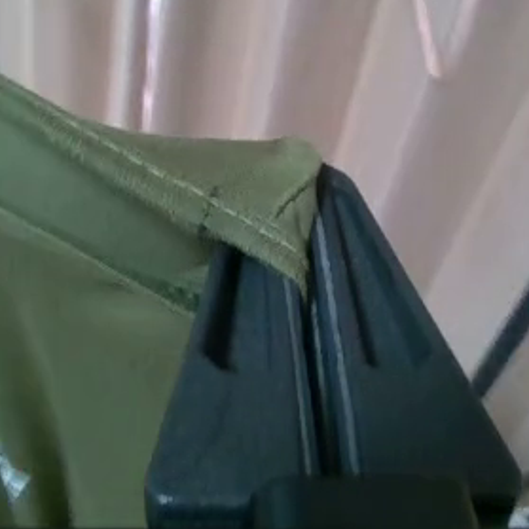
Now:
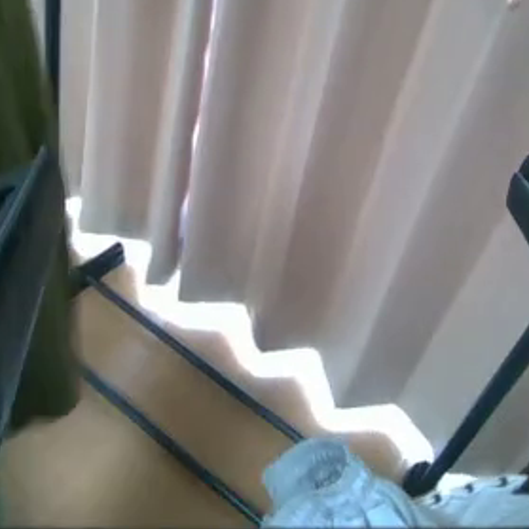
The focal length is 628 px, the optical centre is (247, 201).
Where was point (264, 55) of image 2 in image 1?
[205, 97]
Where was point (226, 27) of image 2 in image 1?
[164, 71]
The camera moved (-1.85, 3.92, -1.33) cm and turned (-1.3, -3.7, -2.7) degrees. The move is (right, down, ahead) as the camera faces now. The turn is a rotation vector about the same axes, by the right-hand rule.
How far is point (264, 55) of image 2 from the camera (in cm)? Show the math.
In image 1: (205, 97)
Lens distortion: small
With the camera's turn undone = (205, 97) rotated by (1.3, 3.7, 2.7) degrees = (251, 82)
Disparity in y = 82 − 55 = 27 px
Pixels from centre = 82 − 201 = -119 px
Depth = (focal length × move down − pixels from centre × move ahead) / disparity = (628 × 3.92 − (-119) × (-1.33)) / 27 = (2461.76 − 158.27) / 27 = 2303.49 / 27 = 85.3 cm
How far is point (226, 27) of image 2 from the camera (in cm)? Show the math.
In image 1: (164, 71)
Lens distortion: small
With the camera's turn undone = (164, 71) rotated by (1.3, 3.7, 2.7) degrees = (211, 54)
Disparity in y = 54 − 27 = 27 px
Pixels from centre = 54 − 201 = -147 px
Depth = (focal length × move down − pixels from centre × move ahead) / disparity = (628 × 3.92 − (-147) × (-1.33)) / 27 = (2461.76 − 195.51) / 27 = 2266.25 / 27 = 83.9 cm
